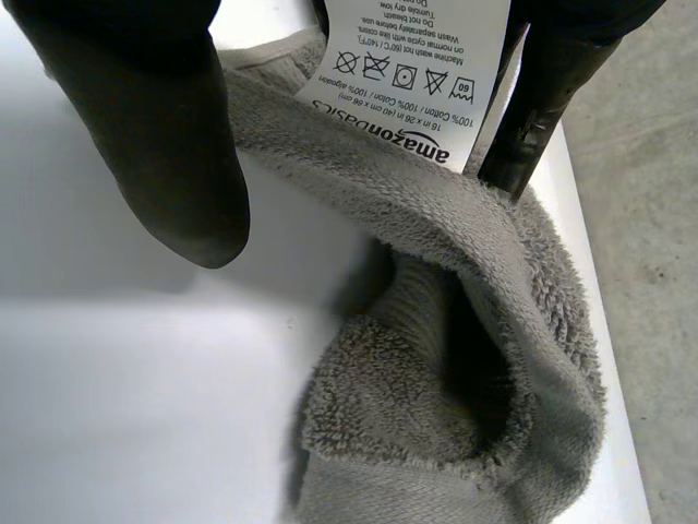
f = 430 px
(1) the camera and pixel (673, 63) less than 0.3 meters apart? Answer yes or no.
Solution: no
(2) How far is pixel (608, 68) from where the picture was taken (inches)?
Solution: 25.9 inches
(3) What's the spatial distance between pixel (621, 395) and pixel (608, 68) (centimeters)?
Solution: 48.8 centimeters
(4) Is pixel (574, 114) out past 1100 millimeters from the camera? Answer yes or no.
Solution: no
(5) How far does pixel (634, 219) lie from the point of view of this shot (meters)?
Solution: 0.610 meters
